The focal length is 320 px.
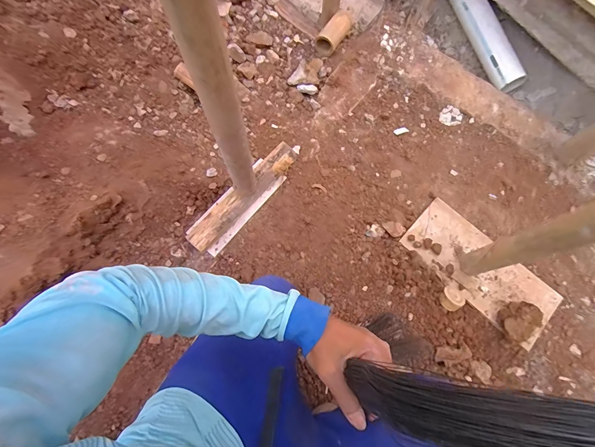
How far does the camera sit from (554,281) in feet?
2.78

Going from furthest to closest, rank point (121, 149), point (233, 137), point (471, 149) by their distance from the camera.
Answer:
point (471, 149)
point (121, 149)
point (233, 137)

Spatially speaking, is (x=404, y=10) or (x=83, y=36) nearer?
(x=83, y=36)

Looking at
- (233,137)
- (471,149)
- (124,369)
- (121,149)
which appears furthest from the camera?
(471,149)

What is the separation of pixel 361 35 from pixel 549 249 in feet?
2.71

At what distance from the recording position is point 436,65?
39.43 inches

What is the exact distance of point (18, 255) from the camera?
635 mm

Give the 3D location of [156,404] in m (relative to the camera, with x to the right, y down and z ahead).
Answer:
(-0.212, 0.272, 0.477)

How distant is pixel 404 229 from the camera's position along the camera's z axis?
2.839 ft

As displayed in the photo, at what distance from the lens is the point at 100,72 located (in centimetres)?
89.6

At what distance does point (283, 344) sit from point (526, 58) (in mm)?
1121

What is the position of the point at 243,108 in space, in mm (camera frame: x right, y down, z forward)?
(-161, -344, 956)

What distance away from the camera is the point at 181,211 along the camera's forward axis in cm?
86.5

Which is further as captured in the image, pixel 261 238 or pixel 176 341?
pixel 261 238

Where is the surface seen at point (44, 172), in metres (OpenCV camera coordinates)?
(-0.581, -0.117, 0.726)

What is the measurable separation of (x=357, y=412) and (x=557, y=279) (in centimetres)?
79.7

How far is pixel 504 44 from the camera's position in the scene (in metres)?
0.95

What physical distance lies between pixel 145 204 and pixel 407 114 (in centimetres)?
79.8

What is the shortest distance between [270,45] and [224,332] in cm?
96.9

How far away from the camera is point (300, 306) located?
39.2 centimetres

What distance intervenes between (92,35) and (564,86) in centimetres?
139.8

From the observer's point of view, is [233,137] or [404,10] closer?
[233,137]

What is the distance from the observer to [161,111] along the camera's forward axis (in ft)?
2.93
